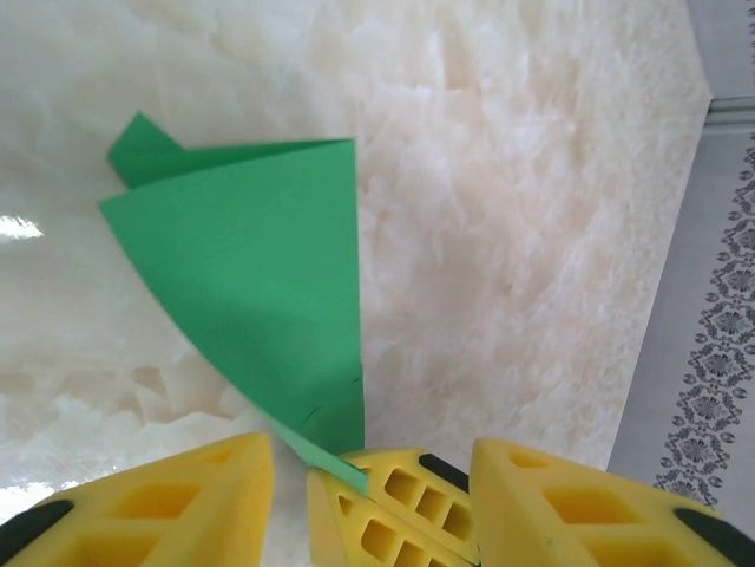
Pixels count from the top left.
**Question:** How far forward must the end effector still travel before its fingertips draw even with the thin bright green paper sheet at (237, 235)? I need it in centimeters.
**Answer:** 8.1 centimeters

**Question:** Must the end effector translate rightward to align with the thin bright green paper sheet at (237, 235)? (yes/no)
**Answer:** No

